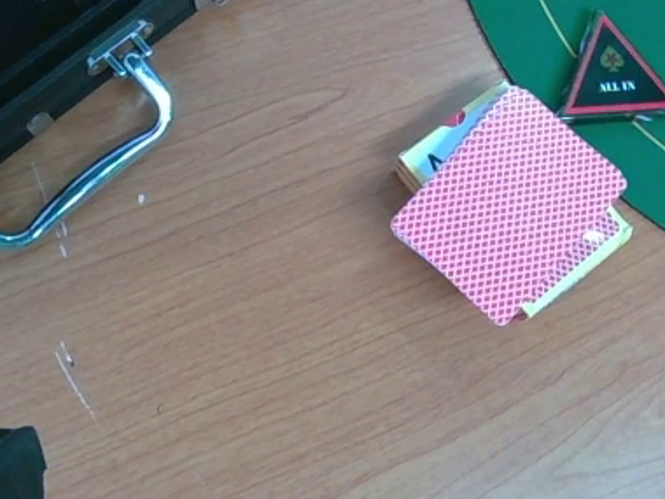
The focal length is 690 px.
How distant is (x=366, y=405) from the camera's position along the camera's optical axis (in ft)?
0.98

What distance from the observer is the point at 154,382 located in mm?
295

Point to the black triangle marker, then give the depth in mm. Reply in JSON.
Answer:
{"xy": [618, 79], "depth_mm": 327}

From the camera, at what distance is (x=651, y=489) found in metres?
0.30

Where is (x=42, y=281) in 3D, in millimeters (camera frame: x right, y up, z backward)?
(-125, -13, -301)

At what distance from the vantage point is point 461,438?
11.79 inches

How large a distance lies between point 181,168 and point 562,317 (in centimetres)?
18.8

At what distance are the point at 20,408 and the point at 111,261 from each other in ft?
0.23

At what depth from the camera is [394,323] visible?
0.31 m

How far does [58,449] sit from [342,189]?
0.537 ft

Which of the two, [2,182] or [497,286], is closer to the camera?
[497,286]

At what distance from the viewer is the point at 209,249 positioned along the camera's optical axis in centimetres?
30.8

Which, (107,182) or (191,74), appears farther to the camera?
(191,74)

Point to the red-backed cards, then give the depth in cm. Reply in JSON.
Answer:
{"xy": [511, 202], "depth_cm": 28.8}

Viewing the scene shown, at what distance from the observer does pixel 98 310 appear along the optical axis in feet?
0.98

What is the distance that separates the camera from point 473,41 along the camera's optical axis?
0.34m

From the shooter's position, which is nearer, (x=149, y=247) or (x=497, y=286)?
(x=497, y=286)

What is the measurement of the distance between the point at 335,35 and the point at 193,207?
0.360 feet

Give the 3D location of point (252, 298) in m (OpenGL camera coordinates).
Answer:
(-0.035, -0.021, -0.305)
